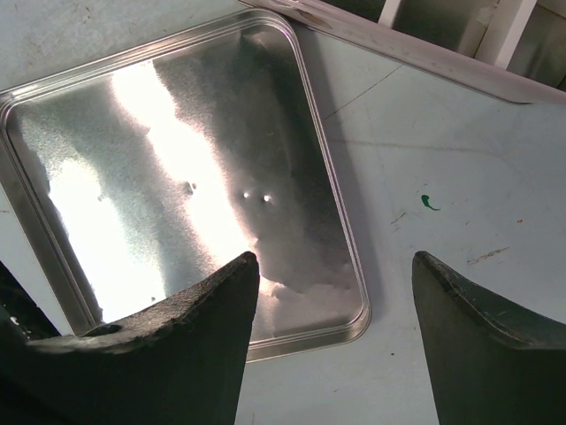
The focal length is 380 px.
From the camera's view, the hand is located, with respect to the metal lid, on the right.
Carrying the box seen at column 452, row 62 to the metal lid means a horizontal move to the left in the frame.
The way the box seen at column 452, row 62 must go, vertically in the frame, to land at the metal lid is down.
